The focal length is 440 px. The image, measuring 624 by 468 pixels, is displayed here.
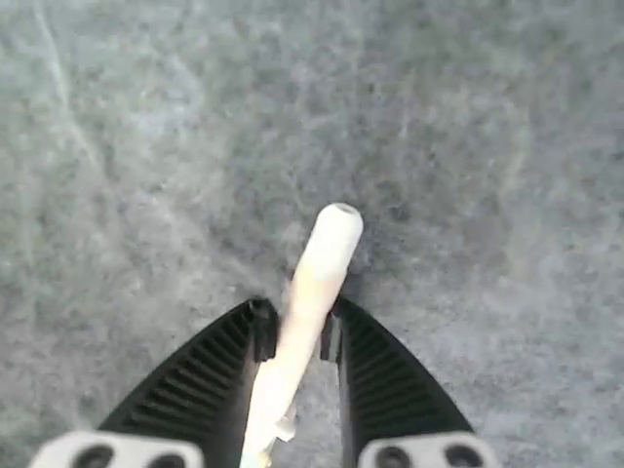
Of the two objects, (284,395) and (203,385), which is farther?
(284,395)

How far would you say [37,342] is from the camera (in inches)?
5.54

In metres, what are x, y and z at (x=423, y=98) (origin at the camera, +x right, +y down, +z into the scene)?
(0.025, -0.032, 0.105)

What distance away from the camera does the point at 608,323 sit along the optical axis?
0.410 feet

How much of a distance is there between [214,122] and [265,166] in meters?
0.02

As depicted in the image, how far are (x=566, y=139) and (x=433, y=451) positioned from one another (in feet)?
0.26

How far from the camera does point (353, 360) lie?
10.5 cm

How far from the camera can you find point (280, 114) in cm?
10.9

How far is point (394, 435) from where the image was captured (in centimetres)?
8.4

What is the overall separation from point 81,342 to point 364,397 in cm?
9.6

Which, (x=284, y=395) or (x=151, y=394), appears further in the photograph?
(x=284, y=395)

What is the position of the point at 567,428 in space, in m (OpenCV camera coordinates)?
(0.079, 0.062, 0.140)

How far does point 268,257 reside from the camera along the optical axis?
4.90 inches

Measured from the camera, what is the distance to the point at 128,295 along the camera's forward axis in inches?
5.19

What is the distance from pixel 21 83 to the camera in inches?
4.33

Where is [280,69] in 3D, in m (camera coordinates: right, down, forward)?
(-0.010, -0.039, 0.105)

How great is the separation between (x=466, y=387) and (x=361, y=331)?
0.154ft

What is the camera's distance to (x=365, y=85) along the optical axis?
0.10m

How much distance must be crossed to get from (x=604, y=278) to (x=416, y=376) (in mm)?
63
